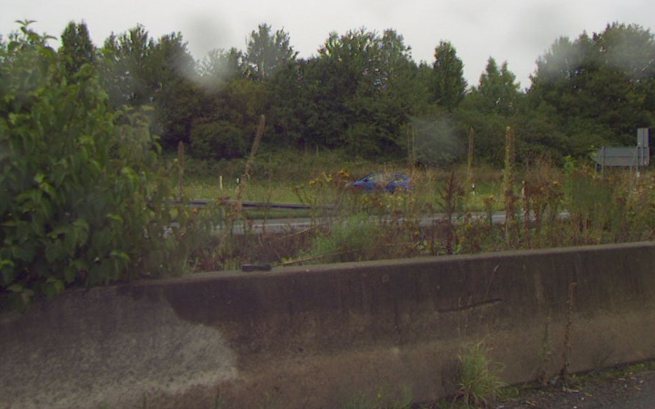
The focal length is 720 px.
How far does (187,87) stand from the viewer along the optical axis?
2288 inches

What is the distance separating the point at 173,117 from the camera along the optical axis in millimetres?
56743

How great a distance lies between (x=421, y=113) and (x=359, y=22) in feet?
32.9

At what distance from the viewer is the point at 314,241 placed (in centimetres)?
492

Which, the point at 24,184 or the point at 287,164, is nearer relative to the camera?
the point at 24,184

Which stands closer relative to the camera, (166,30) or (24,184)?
(24,184)

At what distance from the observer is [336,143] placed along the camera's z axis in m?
56.8

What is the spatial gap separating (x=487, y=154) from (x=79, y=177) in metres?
55.8

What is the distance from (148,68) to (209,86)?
5233 mm

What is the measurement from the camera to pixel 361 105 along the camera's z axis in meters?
57.9

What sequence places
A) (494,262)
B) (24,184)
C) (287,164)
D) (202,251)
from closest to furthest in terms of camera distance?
1. (24,184)
2. (494,262)
3. (202,251)
4. (287,164)

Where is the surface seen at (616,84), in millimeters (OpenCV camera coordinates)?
(22285, -9158, 59043)

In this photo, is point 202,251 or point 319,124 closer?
point 202,251

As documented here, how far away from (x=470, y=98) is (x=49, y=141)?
62461 millimetres

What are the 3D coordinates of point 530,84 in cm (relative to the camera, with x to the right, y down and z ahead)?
(1672, -977, 6235)

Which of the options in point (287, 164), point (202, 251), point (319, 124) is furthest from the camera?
point (319, 124)

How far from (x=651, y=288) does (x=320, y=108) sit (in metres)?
52.0

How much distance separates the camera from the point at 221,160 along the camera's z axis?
54348 millimetres

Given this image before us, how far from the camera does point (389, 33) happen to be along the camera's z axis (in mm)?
63381

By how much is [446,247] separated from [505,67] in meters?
63.0

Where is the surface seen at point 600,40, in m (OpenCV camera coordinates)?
(22.02, -12.96, 61.30)

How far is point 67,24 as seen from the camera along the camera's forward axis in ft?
194

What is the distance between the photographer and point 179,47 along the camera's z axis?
65.9m
